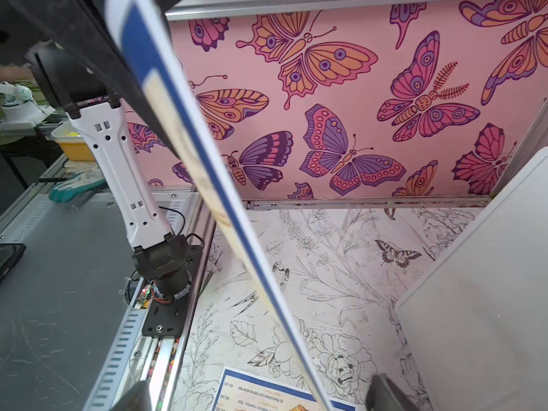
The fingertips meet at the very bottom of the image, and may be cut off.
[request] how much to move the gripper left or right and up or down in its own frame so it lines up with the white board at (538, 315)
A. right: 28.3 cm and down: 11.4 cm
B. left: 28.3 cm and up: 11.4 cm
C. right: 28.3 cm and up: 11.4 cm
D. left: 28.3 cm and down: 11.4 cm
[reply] A
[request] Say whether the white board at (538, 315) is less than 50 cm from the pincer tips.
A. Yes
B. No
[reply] A
